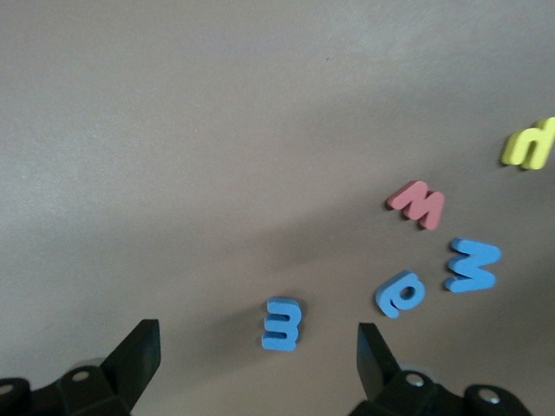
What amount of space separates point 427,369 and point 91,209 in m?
0.266

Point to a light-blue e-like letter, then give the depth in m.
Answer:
[283, 323], 0.231 m

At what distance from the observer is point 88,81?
197mm

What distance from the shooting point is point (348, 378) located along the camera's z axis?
0.252 meters

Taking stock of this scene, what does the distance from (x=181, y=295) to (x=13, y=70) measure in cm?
16.9

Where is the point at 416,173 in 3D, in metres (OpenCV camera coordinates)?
(0.090, -0.025, 0.222)

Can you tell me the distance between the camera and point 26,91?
0.645 ft

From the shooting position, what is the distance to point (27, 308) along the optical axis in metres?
0.226

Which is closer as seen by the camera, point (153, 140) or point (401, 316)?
point (153, 140)

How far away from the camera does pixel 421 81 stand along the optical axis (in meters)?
0.209

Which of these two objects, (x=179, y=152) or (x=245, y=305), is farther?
(x=245, y=305)

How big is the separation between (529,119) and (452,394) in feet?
0.644

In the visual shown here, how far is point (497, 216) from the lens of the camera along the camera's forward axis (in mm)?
231

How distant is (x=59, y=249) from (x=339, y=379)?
21.8 centimetres

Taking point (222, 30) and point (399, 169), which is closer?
point (222, 30)

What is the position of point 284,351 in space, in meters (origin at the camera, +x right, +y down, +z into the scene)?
(0.003, 0.102, 0.244)

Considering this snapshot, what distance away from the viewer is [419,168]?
22.1 cm

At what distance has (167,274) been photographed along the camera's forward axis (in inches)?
8.92
